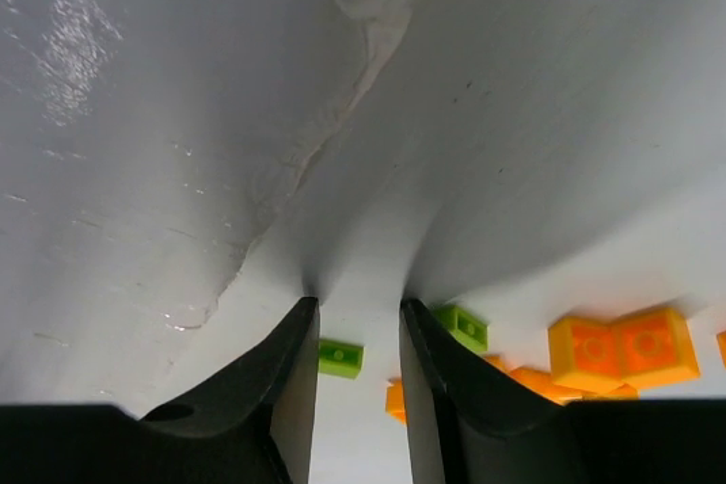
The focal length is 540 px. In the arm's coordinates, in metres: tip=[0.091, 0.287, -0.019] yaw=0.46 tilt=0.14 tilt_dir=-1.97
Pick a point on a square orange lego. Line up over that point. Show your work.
Square orange lego: pixel (658, 355)
Where the gripper would land: (358, 303)
Offset right in the image ≈ 0.076 m
Offset up in the image ≈ 0.009 m, after correcting for the viewing angle (in raw pixels, the point is below the landing spot)
Image right, in the arm's axes = (cos(yaw), sin(yaw)) = (cos(0.46), sin(0.46)) = (0.896, 0.444)
Image up, in the arm's axes = (-sin(yaw), cos(yaw)) = (-0.444, 0.896)
Move = offset right · image right + offset up · image up = 0.076 · (0.896, 0.444) + 0.009 · (-0.444, 0.896) = (0.064, 0.042) m
Goal = tip + move = (0.091, 0.287) + (0.064, 0.042) = (0.155, 0.329) m
Distance to move = √(0.064² + 0.042²) = 0.077 m
Lined up already (within 0.02 m)? 0.077 ≥ 0.02, so no
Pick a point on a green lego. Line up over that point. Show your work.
Green lego: pixel (471, 332)
Where the gripper would land: (358, 303)
Offset right in the image ≈ 0.032 m
Offset up in the image ≈ -0.003 m
Image right, in the arm's axes = (cos(yaw), sin(yaw)) = (cos(0.46), sin(0.46)) = (0.896, 0.444)
Image up, in the arm's axes = (-sin(yaw), cos(yaw)) = (-0.444, 0.896)
Move = offset right · image right + offset up · image up = 0.032 · (0.896, 0.444) + (-0.003) · (-0.444, 0.896) = (0.030, 0.012) m
Goal = tip + move = (0.091, 0.287) + (0.030, 0.012) = (0.121, 0.299) m
Distance to move = √(0.030² + 0.012²) = 0.032 m
Lined up already (within 0.02 m)? 0.032 ≥ 0.02, so no
